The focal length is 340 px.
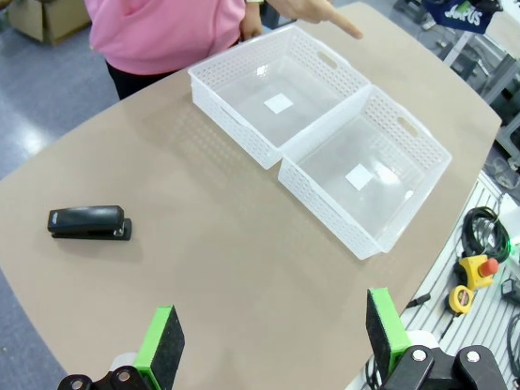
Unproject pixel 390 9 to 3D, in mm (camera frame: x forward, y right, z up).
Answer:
(2964, 1349, 1915)

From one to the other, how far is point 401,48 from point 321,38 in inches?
10.80

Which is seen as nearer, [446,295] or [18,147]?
[446,295]

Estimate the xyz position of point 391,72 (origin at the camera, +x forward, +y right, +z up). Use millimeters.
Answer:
(803, 342, 319)

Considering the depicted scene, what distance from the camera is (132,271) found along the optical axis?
0.438 meters

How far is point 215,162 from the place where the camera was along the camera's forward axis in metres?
0.550

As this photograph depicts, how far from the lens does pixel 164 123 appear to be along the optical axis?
567mm

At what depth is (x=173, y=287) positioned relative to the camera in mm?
441

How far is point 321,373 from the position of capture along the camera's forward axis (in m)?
0.426

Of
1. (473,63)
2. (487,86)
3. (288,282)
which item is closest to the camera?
(288,282)

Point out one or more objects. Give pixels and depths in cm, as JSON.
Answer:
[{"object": "stapler", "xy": [89, 222], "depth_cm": 40.8}]

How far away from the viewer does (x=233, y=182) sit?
0.541 m

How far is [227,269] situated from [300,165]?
22.6 centimetres

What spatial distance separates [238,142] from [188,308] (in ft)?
0.938

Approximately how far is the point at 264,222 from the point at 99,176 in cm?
27.0

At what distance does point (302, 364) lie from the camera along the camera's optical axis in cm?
42.7

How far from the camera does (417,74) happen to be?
83.3cm

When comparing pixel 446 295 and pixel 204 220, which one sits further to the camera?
pixel 446 295
